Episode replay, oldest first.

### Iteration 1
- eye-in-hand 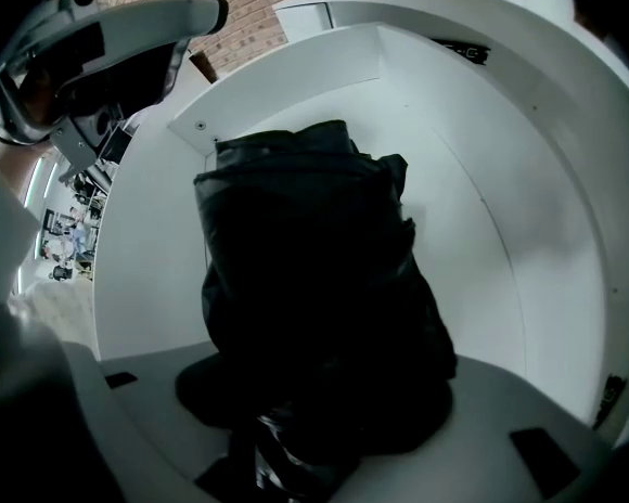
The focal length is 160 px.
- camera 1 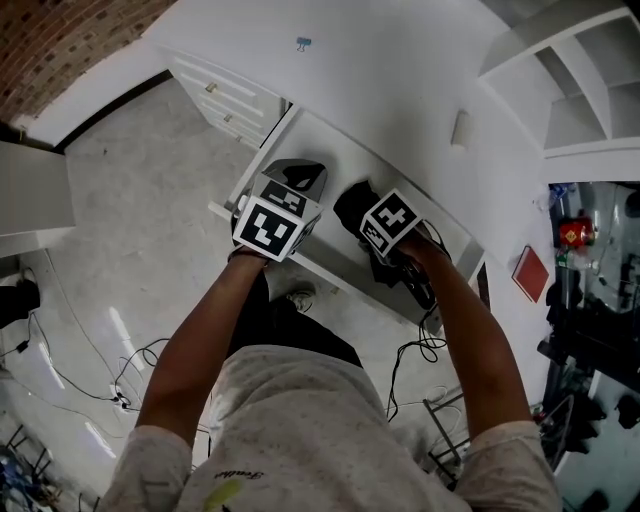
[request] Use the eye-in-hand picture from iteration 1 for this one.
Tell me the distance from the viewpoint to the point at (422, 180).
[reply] Roughly 12.2 cm
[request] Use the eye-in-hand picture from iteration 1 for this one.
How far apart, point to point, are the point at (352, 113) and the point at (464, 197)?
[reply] Roughly 14.9 cm

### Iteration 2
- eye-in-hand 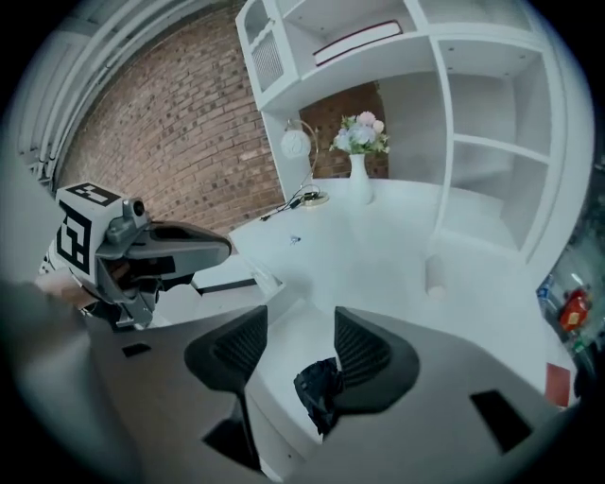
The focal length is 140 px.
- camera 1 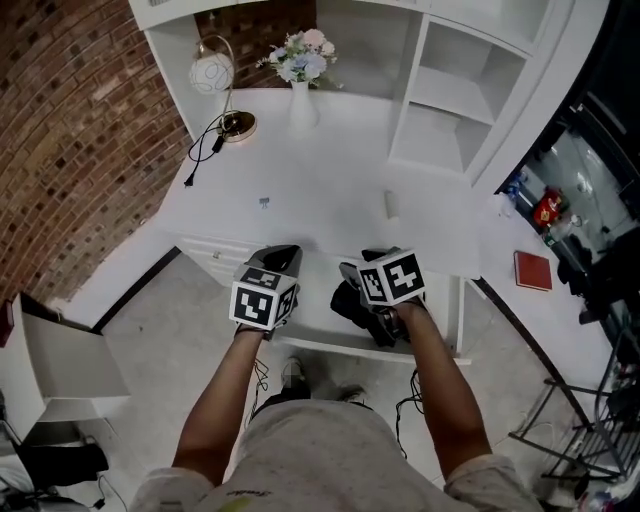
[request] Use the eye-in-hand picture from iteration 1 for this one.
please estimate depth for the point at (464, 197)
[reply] Roughly 10.7 cm
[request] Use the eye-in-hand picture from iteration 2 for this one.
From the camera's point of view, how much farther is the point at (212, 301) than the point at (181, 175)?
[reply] Roughly 47.7 cm
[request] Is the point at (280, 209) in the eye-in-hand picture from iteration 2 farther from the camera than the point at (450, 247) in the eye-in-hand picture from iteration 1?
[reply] Yes
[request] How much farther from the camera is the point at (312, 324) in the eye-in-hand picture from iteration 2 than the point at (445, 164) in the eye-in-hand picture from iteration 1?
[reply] 21.8 cm
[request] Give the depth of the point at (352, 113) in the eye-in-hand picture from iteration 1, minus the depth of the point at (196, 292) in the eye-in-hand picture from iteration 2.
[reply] -116.3 cm
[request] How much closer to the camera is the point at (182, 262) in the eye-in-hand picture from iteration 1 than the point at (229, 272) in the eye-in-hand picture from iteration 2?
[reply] 112.0 cm
